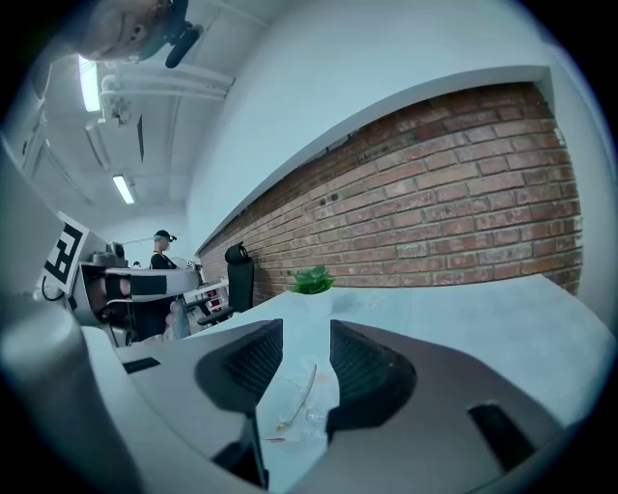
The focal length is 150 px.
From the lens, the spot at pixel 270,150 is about 27.3 in away.
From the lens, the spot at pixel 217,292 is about 62.7 in away.
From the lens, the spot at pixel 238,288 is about 44.1 in away.
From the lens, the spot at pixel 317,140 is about 20.5 in away.
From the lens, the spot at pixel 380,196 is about 20.6 in away.
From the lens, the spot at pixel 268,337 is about 3.4 in away.
